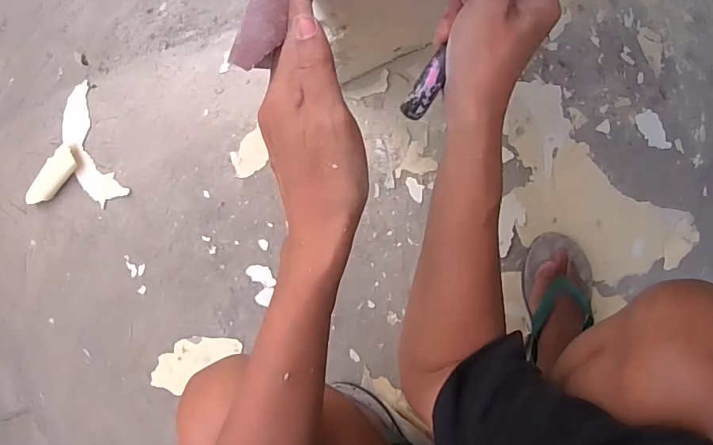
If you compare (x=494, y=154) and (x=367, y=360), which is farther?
(x=367, y=360)

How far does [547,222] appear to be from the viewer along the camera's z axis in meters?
0.624

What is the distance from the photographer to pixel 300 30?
0.232 metres

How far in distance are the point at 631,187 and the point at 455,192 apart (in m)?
0.459

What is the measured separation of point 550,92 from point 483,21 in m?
0.417

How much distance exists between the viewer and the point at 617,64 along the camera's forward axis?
609mm

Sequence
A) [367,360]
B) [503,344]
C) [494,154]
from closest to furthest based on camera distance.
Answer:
[494,154]
[503,344]
[367,360]

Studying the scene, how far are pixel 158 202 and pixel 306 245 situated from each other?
445 mm

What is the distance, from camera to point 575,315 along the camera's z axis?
1.940ft

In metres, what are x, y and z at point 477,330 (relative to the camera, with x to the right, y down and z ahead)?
(0.086, 0.078, 0.336)

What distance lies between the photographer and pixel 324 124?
230mm

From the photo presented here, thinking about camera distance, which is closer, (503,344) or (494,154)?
(494,154)

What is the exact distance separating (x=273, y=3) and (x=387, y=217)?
0.387 meters

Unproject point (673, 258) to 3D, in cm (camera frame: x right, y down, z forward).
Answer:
(48.0, 6.7, 62.2)

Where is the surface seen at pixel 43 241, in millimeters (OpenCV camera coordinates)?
(-468, 40, 622)

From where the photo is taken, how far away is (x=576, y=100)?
61.4cm

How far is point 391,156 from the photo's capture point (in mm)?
620

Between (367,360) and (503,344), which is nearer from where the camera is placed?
(503,344)

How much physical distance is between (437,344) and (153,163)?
46.7cm

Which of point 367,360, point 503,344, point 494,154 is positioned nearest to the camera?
point 494,154

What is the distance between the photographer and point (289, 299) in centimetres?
25.6

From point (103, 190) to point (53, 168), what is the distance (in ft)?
0.297

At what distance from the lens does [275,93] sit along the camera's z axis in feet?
0.826
